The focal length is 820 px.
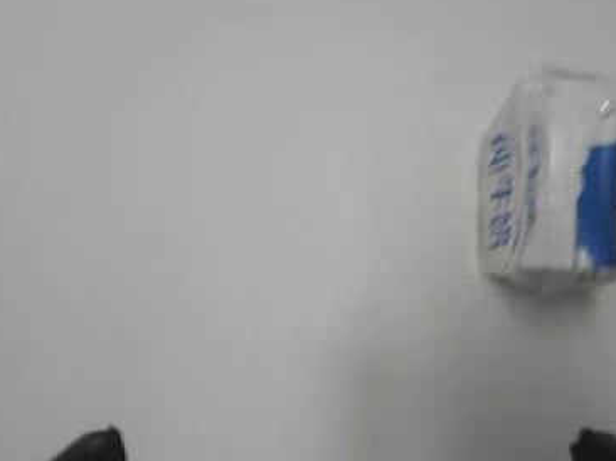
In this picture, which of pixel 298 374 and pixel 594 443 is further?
pixel 298 374

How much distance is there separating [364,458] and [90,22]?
9.29 inches

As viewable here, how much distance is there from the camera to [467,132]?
0.364m

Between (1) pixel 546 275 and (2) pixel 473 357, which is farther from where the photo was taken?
(2) pixel 473 357

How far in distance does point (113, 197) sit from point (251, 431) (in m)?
0.125

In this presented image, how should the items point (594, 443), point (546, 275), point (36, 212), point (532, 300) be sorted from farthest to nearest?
point (36, 212)
point (532, 300)
point (546, 275)
point (594, 443)

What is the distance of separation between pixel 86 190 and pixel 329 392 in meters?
0.146

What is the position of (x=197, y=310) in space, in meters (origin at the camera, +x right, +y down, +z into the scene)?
(-0.050, 0.036, 0.375)

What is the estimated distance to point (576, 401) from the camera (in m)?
0.347

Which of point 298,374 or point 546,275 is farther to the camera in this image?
point 298,374

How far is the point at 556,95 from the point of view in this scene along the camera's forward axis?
0.839 ft

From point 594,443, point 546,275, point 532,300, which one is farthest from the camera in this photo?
point 532,300

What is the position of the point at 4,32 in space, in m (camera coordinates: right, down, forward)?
(-0.142, -0.092, 0.400)

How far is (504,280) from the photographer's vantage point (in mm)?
356

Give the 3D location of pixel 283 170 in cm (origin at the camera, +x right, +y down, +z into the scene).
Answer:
(-1.1, -2.7, 37.5)

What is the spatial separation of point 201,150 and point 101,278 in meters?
0.075

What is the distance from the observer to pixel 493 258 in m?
0.321

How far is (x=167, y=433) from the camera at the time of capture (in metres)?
0.373

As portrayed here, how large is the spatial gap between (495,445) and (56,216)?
22.4 centimetres

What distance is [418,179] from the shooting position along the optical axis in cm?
36.5

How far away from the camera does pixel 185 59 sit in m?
0.386

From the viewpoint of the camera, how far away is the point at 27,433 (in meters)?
0.383

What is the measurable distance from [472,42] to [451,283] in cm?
10.6
